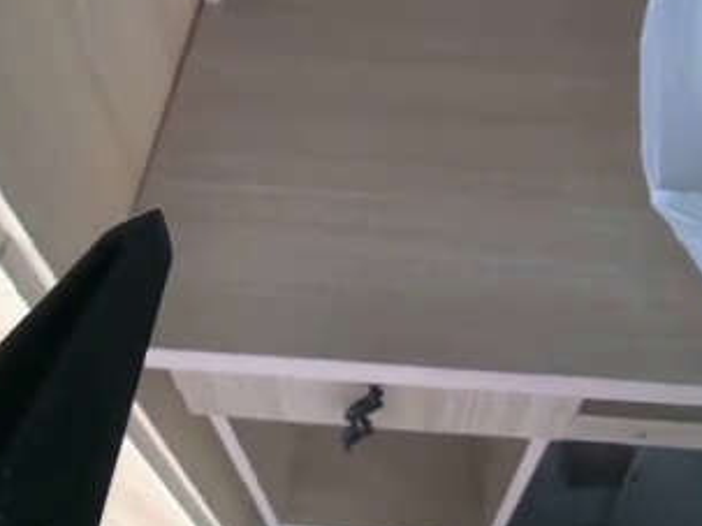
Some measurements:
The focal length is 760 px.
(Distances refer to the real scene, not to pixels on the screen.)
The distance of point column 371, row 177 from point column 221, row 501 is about 43 centimetres.
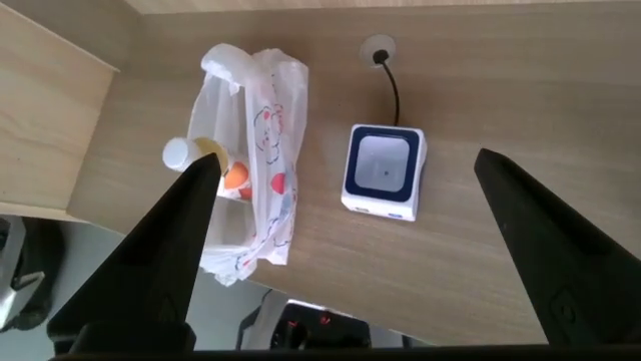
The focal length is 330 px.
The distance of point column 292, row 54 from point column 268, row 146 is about 22 centimetres.
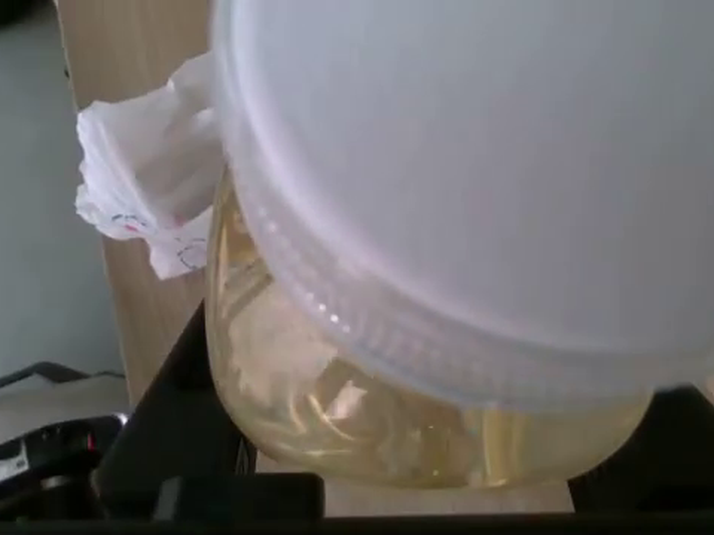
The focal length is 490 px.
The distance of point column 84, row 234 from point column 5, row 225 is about 21 centimetres.
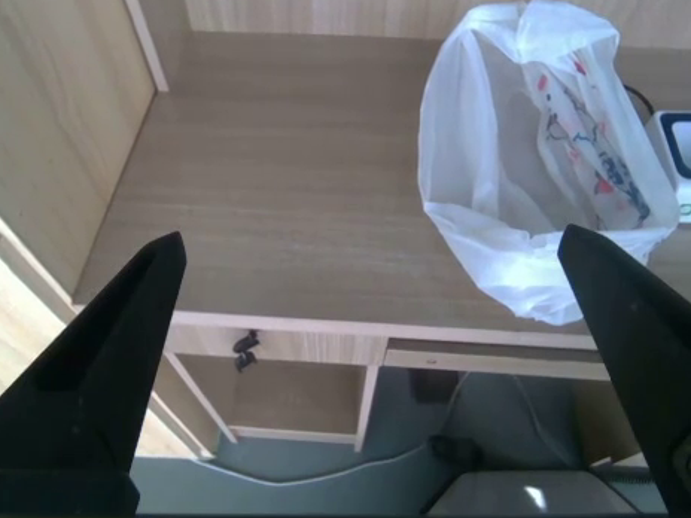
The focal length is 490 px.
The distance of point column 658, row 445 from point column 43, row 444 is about 11 centimetres.
